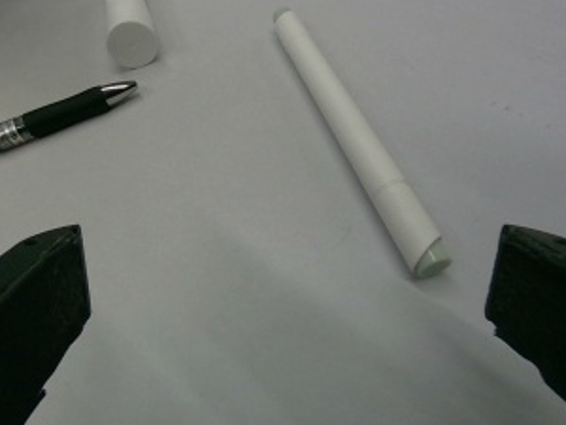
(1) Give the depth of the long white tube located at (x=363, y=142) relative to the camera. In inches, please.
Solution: 5.8 inches from the camera.
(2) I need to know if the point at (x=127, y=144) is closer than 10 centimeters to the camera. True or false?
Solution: False
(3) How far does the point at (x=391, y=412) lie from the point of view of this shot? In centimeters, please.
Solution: Around 10.9 centimeters.
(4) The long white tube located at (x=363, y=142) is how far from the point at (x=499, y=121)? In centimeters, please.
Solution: About 5.4 centimeters.
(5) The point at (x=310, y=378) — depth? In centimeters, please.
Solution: I'd say 11.5 centimeters.
